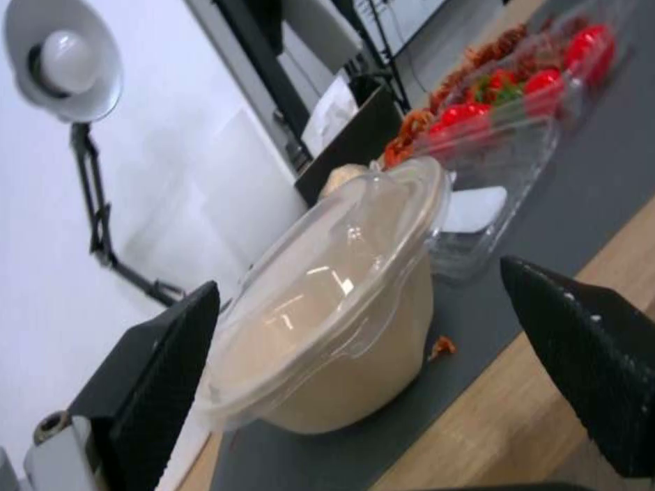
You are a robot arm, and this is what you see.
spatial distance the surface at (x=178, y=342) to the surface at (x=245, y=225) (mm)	660
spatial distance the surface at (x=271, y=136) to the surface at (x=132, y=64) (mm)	293
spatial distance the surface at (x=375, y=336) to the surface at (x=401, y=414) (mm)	61
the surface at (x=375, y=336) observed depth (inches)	5.7
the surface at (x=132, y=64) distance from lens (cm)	68.2
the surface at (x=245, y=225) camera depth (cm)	73.3
